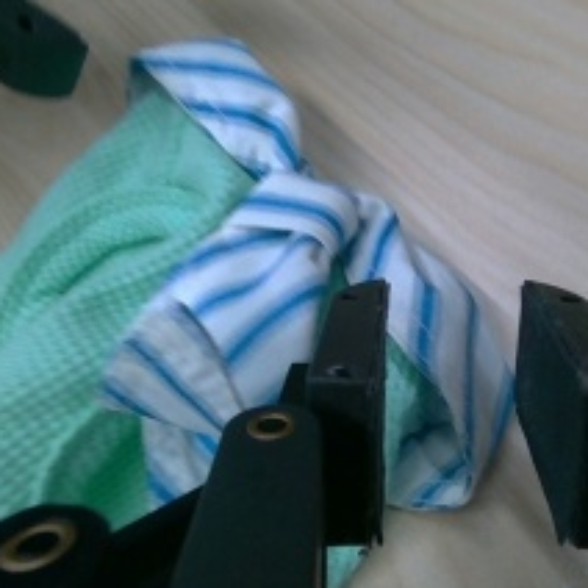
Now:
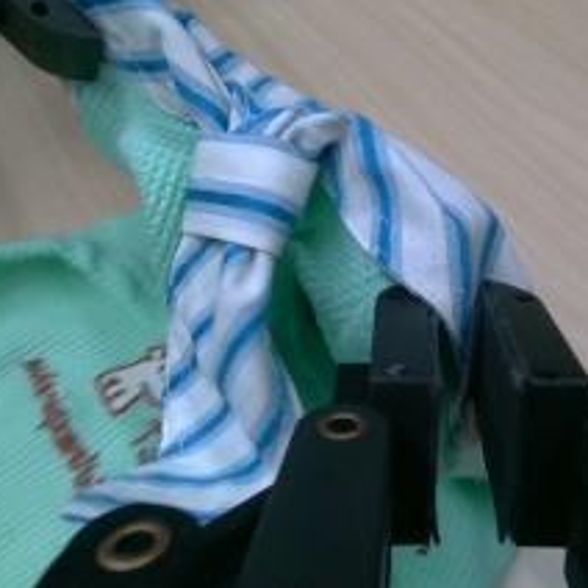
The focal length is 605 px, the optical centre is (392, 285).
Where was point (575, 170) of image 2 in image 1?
[495, 109]
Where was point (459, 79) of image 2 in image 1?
[352, 18]
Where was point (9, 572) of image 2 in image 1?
out of view
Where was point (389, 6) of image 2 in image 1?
out of view
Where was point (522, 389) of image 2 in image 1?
on the gripper
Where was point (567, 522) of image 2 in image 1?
on the gripper
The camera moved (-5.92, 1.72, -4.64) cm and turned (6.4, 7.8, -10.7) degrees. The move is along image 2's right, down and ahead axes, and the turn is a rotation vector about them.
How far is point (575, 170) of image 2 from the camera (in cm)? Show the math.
Match in image 1: (495, 109)
Lens distortion: small
Without the rotation = (495, 109) rotated by (-6.4, -7.8, 10.7) degrees = (434, 196)
Parallax in x = 434 - 575 = -141 px
Pixels from centre = 434 - 392 = 42 px
Depth = (focal length * move right - pixels from centre * move ahead) / parallax = (605 * (-5.92) - 42 * (-4.64)) / (-141) = (-3581.6 - (-194.88)) / (-141) = -3386.72 / (-141) = 24.0 cm
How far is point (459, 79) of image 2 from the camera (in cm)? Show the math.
Match in image 1: (352, 18)
Lens distortion: small
Without the rotation = (352, 18) rotated by (-6.4, -7.8, 10.7) degrees = (315, 82)
Parallax in x = 315 - 459 = -144 px
Pixels from centre = 315 - 392 = -77 px
Depth = (focal length * move right - pixels from centre * move ahead) / parallax = (605 * (-5.92) - (-77) * (-4.64)) / (-144) = (-3581.6 - 357.28) / (-144) = -3938.88 / (-144) = 27.4 cm
